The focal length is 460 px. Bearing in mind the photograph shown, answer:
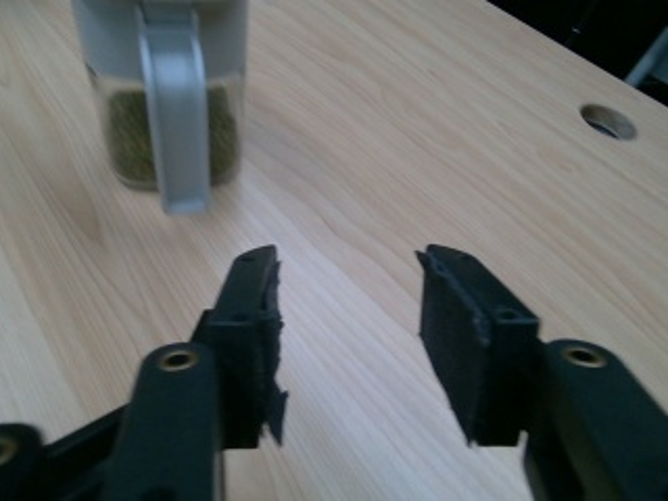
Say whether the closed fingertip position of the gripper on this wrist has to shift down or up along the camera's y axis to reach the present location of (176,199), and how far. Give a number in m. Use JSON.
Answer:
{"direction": "up", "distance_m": 0.029}

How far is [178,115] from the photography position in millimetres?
173

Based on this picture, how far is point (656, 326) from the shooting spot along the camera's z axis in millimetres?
263

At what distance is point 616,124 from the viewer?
0.395 metres

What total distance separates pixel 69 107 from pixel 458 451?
0.953 feet

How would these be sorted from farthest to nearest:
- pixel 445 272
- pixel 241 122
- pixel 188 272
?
pixel 241 122, pixel 188 272, pixel 445 272

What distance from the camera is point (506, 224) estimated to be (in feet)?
0.948

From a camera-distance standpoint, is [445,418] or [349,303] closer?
[445,418]

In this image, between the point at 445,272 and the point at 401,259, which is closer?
the point at 445,272

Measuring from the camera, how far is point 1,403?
0.166m

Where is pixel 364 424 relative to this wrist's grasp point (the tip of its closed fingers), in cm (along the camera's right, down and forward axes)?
(0.9, 6.7, 8.0)

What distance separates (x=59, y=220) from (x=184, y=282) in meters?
0.073

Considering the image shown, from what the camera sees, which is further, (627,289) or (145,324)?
(627,289)

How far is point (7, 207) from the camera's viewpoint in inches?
8.63

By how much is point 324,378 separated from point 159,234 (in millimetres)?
111

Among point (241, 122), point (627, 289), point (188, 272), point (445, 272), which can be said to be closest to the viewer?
point (445, 272)

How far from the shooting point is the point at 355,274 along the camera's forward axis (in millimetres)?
240

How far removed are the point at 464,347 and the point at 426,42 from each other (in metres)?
0.404

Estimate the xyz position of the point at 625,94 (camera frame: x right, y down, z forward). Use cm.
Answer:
(27.0, -14.5, 43.2)

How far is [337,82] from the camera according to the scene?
35.0 centimetres

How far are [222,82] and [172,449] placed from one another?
195 millimetres

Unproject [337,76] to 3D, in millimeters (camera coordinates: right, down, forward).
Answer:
(2, -137, 355)

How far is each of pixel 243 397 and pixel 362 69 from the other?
34.2 cm

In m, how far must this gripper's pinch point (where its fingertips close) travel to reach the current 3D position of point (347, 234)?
0.144

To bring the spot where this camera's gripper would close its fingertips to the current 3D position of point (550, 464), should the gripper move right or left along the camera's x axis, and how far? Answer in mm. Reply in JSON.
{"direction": "right", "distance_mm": 29}

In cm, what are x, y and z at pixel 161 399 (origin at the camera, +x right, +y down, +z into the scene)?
(-2.3, 2.0, 5.9)

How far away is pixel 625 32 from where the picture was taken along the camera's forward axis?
1.678 metres
